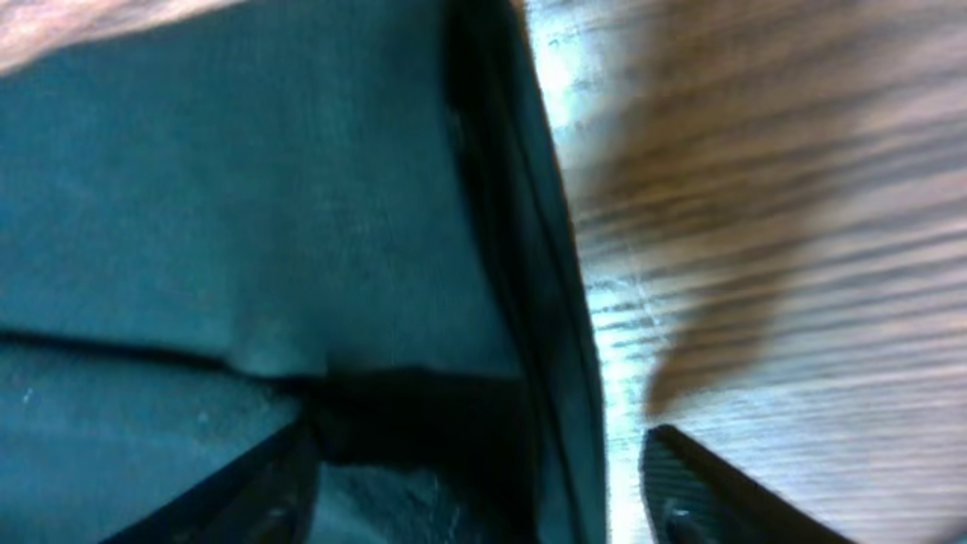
aligned with the black garment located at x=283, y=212 within 4 centimetres? Return a boolean.
Answer: False
Would a 3 centimetres advance of the TCP along its approach vector fall short of the black garment? Return a boolean.
Answer: False
